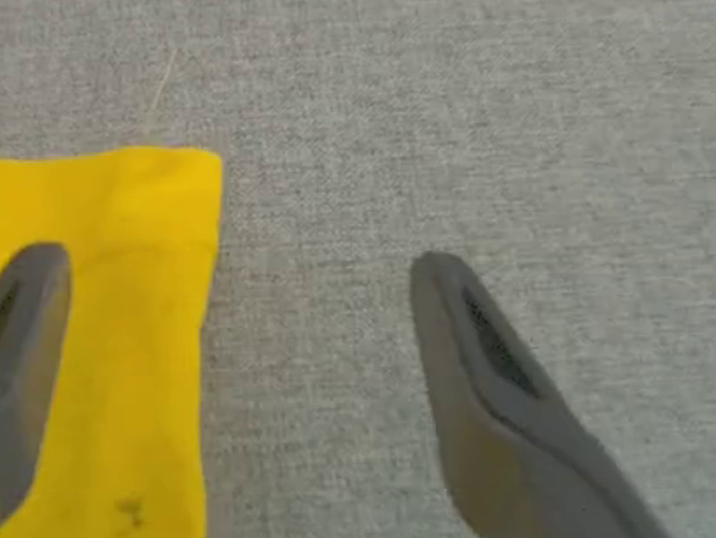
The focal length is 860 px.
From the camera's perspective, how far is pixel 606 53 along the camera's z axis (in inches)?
6.89

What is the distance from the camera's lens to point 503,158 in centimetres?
16.3

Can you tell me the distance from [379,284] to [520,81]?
2.00 inches

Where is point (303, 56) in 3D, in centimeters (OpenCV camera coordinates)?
(-1.0, -4.1, 16.6)

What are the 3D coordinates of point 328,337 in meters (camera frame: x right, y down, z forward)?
(-0.005, 0.011, 0.145)

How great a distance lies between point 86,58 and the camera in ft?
0.526

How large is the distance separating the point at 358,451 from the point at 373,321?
0.021 metres

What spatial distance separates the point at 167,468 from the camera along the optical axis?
13.1cm

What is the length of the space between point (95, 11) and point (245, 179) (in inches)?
1.90

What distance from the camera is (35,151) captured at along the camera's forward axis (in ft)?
0.500

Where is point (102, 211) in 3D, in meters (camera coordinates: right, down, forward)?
(-0.044, -0.010, 0.147)

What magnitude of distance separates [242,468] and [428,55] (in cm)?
8.5

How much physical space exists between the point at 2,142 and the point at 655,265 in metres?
0.117

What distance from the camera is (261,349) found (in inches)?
5.64

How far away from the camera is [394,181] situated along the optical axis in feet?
0.518

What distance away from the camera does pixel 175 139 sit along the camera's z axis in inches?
6.14

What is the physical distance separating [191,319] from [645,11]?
11.0 centimetres

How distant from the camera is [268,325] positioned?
0.145 m
